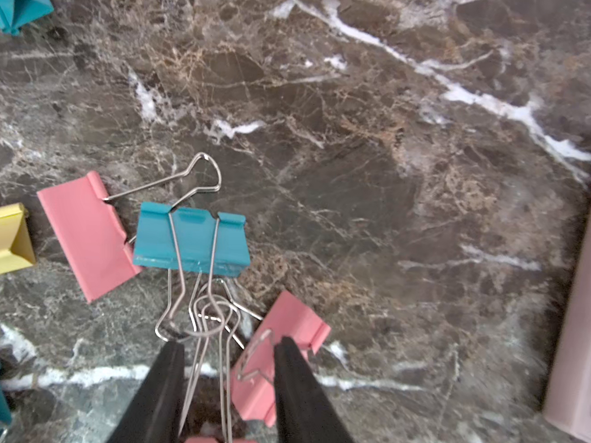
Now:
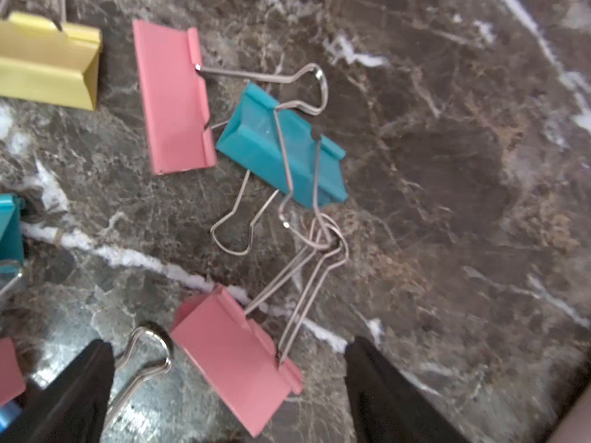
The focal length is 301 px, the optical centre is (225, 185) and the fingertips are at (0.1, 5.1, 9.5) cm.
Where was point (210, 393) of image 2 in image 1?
out of view
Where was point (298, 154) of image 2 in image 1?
[198, 243]
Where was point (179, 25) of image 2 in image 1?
[83, 169]
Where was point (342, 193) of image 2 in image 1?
[247, 259]
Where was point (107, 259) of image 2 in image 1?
[81, 383]
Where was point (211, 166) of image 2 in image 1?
[139, 272]
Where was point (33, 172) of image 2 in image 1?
[0, 334]
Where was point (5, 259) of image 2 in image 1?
out of view
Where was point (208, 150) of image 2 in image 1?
[131, 262]
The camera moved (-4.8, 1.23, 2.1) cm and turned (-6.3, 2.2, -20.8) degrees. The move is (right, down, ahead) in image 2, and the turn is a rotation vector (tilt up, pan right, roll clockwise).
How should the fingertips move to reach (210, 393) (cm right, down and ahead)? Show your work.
In image 1: out of view, so can't triangulate
Depth: about 12.9 cm
Right of the camera: about -0.6 cm
Down from the camera: about 8.3 cm
Offset = (right, down, depth) - fingertips = (-0.6, 8.3, 12.9) - (0.1, 5.1, 9.5) = (-0.7, 3.2, 3.4) cm
Is that point where the fingertips would close? no
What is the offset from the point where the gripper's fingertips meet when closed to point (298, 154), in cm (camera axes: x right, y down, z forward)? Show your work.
In image 1: (198, 243)
Lens distortion: small
With the camera's turn undone = (198, 243) rotated by (6.3, -2.2, 20.8) degrees = (174, 195)
Shift in x = 174 - 298 = -124 px
Pixels from centre = 174 - 225 = -51 px
Depth = (focal length * move right - pixels from centre * move ahead) / shift = (301 * (-4.8) - (-51) * 2.1) / (-124) = (-1444.8 - (-107.1)) / (-124) = -1337.7 / (-124) = 10.8 cm
Right of the camera = (x - centre x) * depth / focal length = (298 - 225) * 10.8 / 301 = 2.6 cm
Down from the camera = (y - centre y) * depth / focal length = (154 - 185) * 10.8 / 301 = -1.1 cm
Offset = (right, down, depth) - fingertips = (2.6, -1.1, 10.8) - (0.1, 5.1, 9.5) = (2.5, -6.2, 1.3) cm
Is that point where the fingertips would close? no
